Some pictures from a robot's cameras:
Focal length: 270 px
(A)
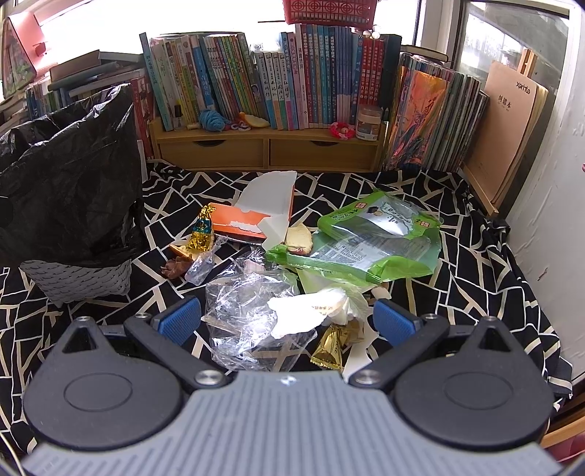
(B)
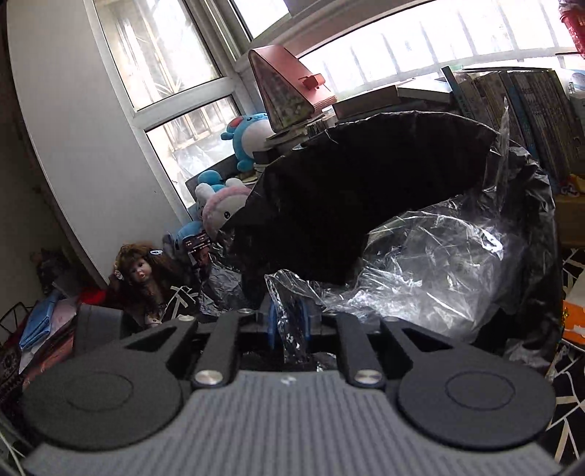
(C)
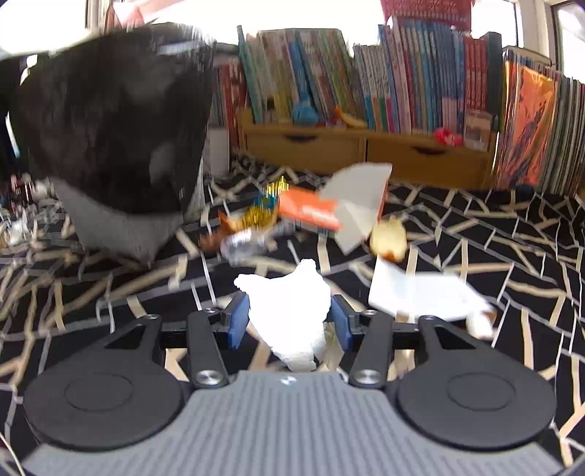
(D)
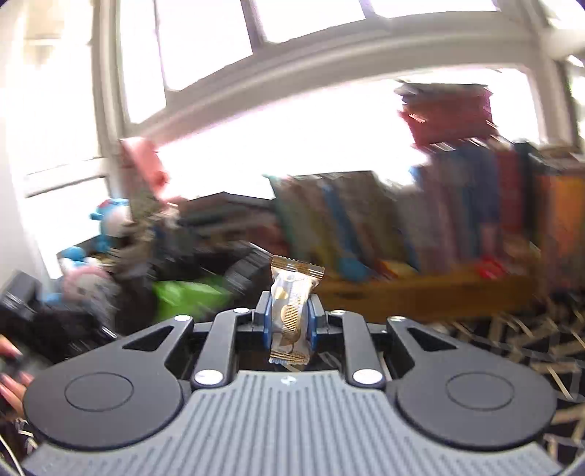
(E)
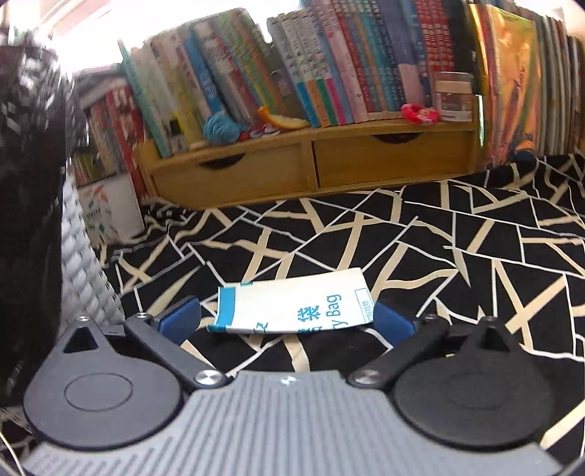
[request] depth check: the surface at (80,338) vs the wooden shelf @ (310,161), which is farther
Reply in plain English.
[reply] The wooden shelf @ (310,161) is further away.
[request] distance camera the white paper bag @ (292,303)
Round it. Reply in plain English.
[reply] I'd estimate 19 cm.
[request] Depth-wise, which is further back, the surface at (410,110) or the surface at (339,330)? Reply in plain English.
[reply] The farther one is the surface at (410,110).
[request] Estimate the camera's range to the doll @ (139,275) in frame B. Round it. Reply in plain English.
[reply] Somewhere near 64 cm.
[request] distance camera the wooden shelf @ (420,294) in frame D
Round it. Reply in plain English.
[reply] About 45 cm from the camera.
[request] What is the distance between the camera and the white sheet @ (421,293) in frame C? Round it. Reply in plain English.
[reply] Depth: 21 cm.
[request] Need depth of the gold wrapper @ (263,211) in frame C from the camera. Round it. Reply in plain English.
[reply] I'd say 30 cm.
